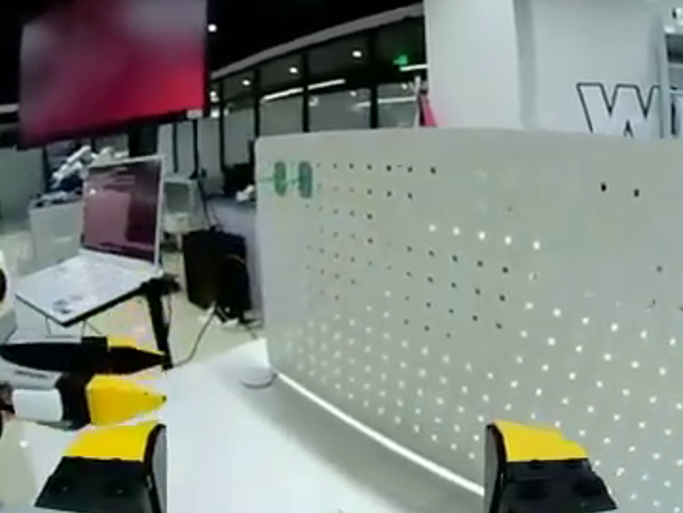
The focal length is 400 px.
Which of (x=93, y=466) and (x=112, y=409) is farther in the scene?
(x=112, y=409)

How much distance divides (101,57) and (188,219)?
420.4cm

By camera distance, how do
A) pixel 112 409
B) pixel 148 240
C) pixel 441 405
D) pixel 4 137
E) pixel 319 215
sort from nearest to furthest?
pixel 112 409 < pixel 441 405 < pixel 319 215 < pixel 148 240 < pixel 4 137

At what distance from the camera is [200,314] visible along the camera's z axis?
2730mm

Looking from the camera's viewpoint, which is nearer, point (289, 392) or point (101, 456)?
point (101, 456)

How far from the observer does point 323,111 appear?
4.502 metres

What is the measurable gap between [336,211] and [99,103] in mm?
575

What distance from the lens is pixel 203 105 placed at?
606 millimetres

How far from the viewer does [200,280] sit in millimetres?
2773

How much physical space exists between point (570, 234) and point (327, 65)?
4614 mm

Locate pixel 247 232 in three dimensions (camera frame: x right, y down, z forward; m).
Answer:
(-0.640, -0.160, 2.680)

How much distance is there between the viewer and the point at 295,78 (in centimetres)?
455.6

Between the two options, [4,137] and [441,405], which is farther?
[4,137]

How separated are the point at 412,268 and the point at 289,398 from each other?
11.94 inches

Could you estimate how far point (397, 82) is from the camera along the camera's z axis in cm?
373.3

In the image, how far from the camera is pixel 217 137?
543.8 centimetres

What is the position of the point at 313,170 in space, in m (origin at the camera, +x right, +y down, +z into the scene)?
(-0.032, -0.101, 0.462)

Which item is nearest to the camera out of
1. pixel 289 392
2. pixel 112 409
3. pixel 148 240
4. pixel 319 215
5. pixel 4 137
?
pixel 112 409

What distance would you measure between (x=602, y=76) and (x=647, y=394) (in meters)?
2.635

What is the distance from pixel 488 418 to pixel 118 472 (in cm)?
35.5

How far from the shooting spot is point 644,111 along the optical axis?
1.874 meters

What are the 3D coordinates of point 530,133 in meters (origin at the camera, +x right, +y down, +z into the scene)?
(0.147, -0.093, 0.276)

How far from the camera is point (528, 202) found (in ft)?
0.951
